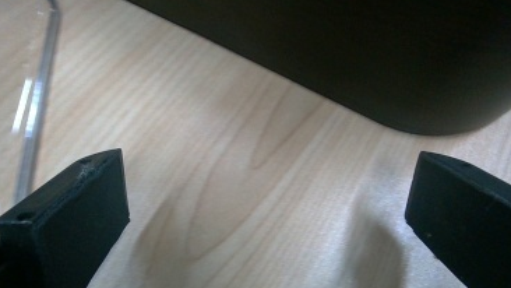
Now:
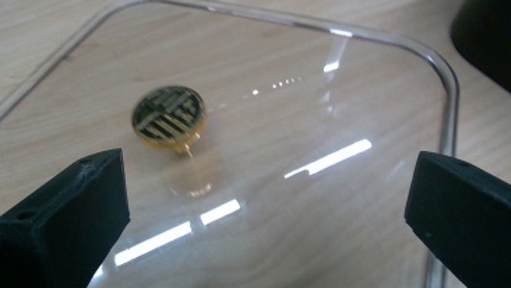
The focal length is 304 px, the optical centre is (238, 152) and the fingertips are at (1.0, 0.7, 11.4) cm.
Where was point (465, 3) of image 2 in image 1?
out of view
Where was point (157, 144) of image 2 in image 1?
out of view
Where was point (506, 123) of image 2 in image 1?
[112, 27]
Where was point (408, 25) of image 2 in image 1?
out of view
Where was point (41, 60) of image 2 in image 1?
out of view
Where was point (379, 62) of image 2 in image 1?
out of view
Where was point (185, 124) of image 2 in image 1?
out of view
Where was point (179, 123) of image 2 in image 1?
out of view
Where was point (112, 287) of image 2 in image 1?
out of view
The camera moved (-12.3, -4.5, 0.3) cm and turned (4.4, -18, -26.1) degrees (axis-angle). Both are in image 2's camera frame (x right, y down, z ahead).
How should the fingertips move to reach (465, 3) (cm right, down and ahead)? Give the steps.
In image 1: out of view, so can't triangulate
Depth by eye ≈ 18.4 cm
Right of the camera ≈ 13.9 cm
Down from the camera ≈ -9.1 cm
Offset = (right, down, depth) - fingertips = (13.9, -9.1, 18.4) - (1.0, 0.7, 11.4) = (12.9, -9.8, 7.0) cm
Between the fingers? no
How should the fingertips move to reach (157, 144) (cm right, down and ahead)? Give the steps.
In image 1: out of view, so can't triangulate
Depth by eye ≈ 12.5 cm
Right of the camera = (x - centre x) · depth / focal length = (157 - 238) · 12.5 / 304 = -3.3 cm
Down from the camera = (y - centre y) · depth / focal length = (144 - 152) · 12.5 / 304 = -0.3 cm
Offset = (right, down, depth) - fingertips = (-3.3, -0.3, 12.5) - (1.0, 0.7, 11.4) = (-4.3, -1.0, 1.1) cm
Between the fingers? maybe
